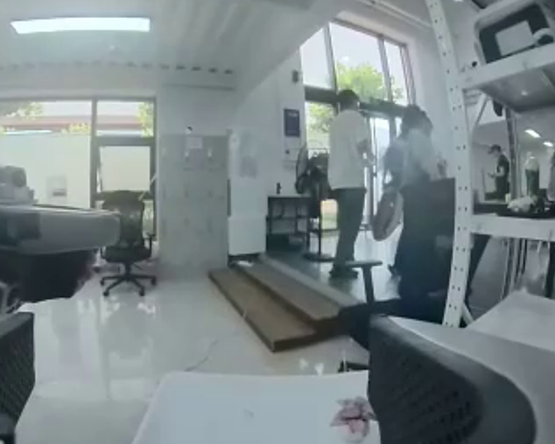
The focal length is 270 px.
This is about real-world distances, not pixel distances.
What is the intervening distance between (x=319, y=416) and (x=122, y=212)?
9.165 feet

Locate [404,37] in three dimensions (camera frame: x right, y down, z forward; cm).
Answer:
(307.4, -395.7, 519.8)

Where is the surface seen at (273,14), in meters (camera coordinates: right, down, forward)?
(0.065, -1.952, 2.145)

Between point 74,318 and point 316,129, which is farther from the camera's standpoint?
point 316,129

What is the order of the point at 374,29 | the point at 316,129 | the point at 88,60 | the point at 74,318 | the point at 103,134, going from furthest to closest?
1. the point at 374,29
2. the point at 316,129
3. the point at 103,134
4. the point at 88,60
5. the point at 74,318

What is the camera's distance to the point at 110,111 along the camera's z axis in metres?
2.802

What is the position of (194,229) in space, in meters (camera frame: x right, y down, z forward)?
(-1.002, 0.111, 3.173)

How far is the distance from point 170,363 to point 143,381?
0.771 ft

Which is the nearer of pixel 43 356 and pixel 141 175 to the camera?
pixel 43 356

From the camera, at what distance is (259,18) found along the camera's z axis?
7.150 ft

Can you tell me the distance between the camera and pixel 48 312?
169.8 centimetres

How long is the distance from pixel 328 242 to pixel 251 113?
216.0 cm

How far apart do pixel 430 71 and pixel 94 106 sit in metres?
6.529

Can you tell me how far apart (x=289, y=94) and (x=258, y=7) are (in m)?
1.721

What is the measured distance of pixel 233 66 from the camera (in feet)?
10.286

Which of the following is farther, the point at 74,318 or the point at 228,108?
the point at 228,108

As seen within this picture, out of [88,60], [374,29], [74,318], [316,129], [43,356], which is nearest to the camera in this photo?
[43,356]

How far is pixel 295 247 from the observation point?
3.832 meters

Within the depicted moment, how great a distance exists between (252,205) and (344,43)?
11.711ft

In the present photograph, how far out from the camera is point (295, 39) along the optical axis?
2.260 m

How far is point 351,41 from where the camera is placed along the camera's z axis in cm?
453.0

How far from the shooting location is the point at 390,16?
4.723 meters

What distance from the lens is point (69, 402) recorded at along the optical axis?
97.0cm
